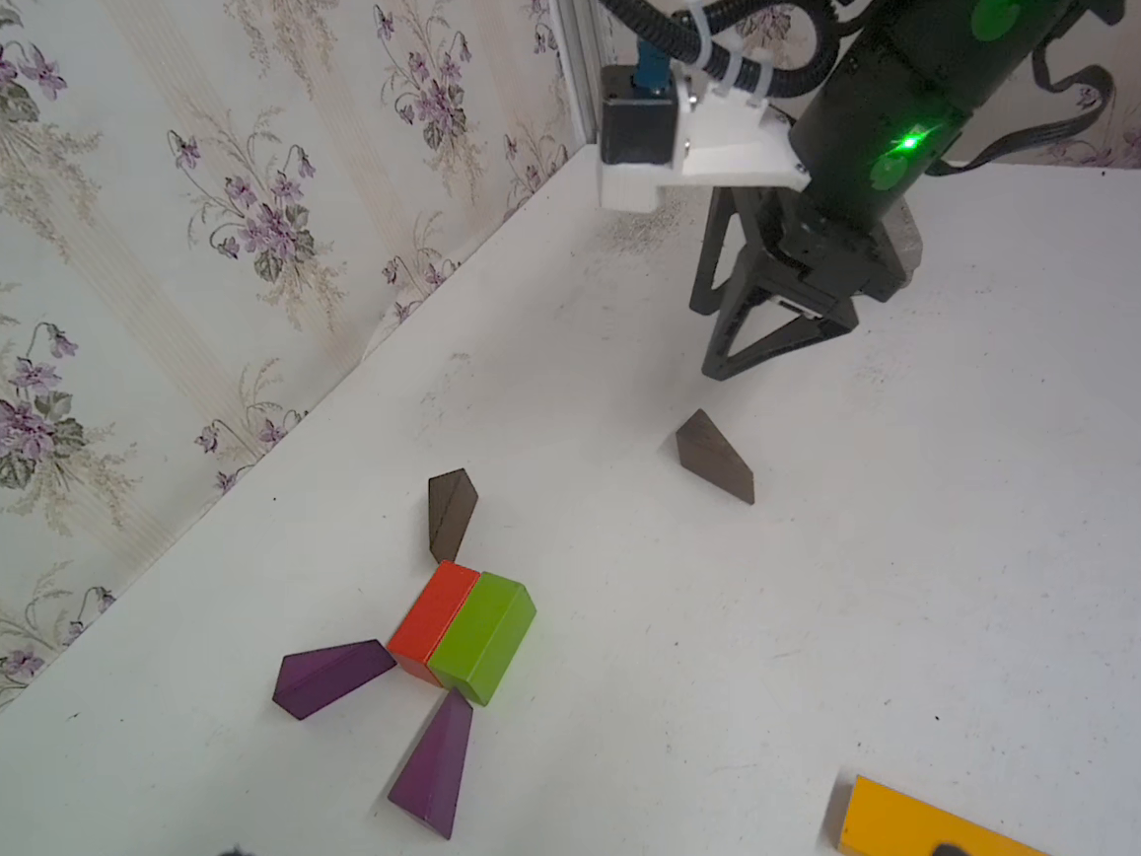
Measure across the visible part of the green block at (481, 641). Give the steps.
Physical size ≈ 6.2 cm
Edge pixels: (455, 686), (517, 583)
Size in the image = sqrt((517 - 455)^2 + (686 - 583)^2) = 120 px
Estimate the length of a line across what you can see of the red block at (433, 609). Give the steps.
Physical size ≈ 6.4 cm
Edge pixels: (412, 673), (449, 561)
Size in the image = sqrt((449 - 412)^2 + (673 - 561)^2) = 118 px
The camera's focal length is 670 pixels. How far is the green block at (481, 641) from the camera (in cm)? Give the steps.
Distance from the camera = focal length * physical size / size in the image = 670 * 6.2 / 120 = 34.6 cm
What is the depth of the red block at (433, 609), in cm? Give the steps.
Distance from the camera = focal length * physical size / size in the image = 670 * 6.4 / 118 = 36.3 cm
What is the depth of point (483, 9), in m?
0.686
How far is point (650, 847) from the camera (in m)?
0.305
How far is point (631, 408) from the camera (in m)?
0.488
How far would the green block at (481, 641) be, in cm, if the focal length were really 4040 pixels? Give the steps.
Distance from the camera = focal length * physical size / size in the image = 4040 * 6.2 / 120 = 208.7 cm
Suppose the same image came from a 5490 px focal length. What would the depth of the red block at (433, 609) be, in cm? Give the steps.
Distance from the camera = focal length * physical size / size in the image = 5490 * 6.4 / 118 = 297.8 cm
